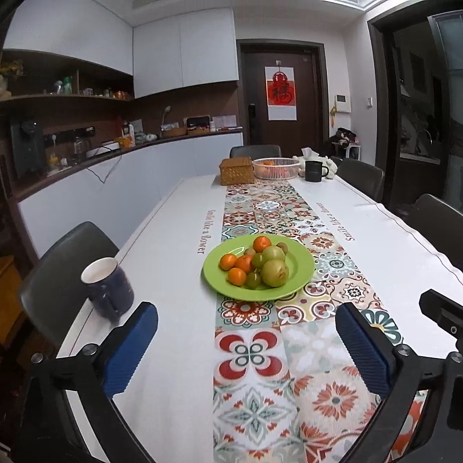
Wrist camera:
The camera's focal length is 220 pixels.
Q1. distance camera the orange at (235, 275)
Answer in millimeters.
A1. Roughly 383mm.

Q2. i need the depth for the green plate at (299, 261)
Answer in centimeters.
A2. Close to 43.5cm.

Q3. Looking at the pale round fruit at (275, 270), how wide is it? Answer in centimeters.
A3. It's about 4.8cm across.

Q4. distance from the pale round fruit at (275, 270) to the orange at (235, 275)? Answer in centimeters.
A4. ~7.2cm

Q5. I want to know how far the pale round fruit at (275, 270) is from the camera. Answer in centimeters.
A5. Looks like 36.2cm.

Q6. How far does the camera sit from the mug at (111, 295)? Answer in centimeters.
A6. Roughly 31.3cm.

